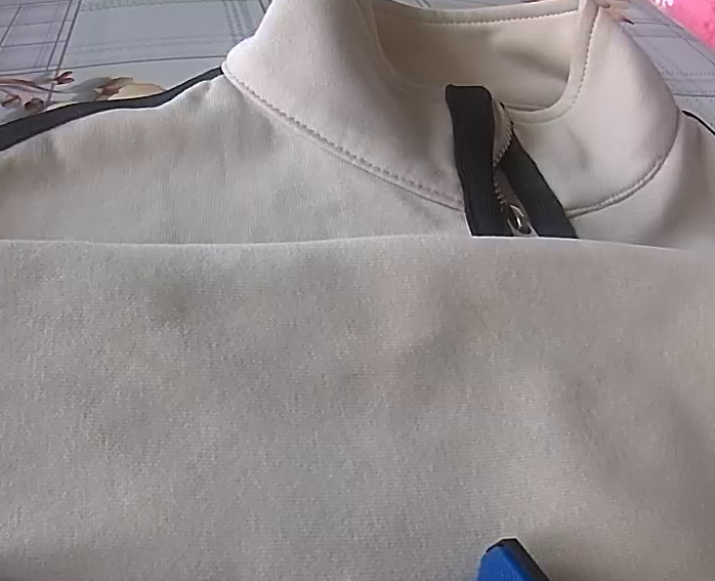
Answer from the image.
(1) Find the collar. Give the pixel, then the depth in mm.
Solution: (446, 64), 238 mm
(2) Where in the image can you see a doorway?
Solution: Can't see any doorway
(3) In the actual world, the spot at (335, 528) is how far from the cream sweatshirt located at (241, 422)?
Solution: 28 mm
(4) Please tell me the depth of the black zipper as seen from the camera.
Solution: 205 mm
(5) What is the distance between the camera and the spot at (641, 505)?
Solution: 123 mm
